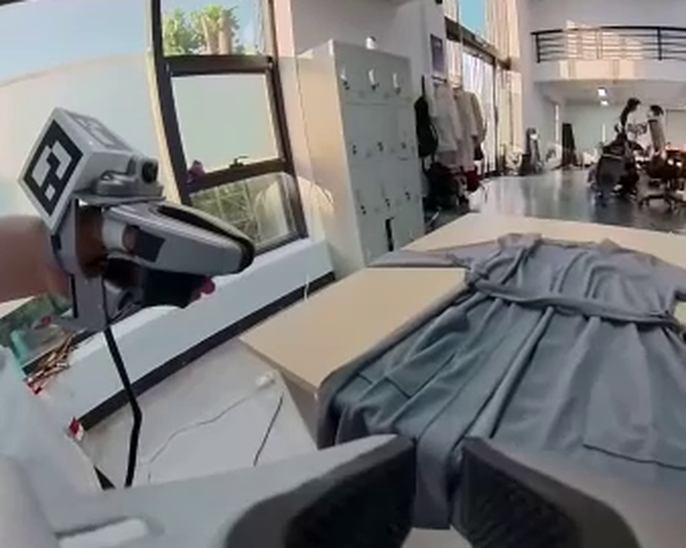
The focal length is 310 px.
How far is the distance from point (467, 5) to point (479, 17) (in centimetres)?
52.4

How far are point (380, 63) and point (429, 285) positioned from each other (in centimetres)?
230.3

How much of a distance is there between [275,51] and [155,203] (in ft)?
8.98

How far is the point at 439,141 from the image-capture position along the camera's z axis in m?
3.09

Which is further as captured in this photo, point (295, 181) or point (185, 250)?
point (295, 181)

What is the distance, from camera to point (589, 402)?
24.9 cm

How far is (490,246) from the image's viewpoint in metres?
0.75

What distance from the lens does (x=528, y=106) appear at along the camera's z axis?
496.2 cm

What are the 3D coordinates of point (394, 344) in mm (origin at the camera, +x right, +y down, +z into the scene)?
(76, 107, 453)

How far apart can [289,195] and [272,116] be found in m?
0.68

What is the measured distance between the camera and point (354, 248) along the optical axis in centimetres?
245.3

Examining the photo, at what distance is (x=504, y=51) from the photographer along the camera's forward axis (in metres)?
4.95

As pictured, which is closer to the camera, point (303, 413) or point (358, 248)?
point (303, 413)

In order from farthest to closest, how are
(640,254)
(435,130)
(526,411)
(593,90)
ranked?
(593,90) → (435,130) → (640,254) → (526,411)

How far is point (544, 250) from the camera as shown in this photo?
66.3cm

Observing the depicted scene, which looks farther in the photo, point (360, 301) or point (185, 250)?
point (360, 301)

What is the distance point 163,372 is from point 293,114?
2.09 metres

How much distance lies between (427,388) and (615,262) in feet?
1.85

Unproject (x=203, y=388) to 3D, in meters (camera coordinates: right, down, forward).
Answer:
(-0.832, 0.645, 1.744)

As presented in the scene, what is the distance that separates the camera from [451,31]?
3843 millimetres

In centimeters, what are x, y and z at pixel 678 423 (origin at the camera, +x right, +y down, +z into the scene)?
(33.9, 16.1, 17.3)

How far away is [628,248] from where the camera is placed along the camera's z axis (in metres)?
0.55

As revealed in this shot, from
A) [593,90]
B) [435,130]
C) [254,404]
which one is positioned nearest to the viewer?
[254,404]
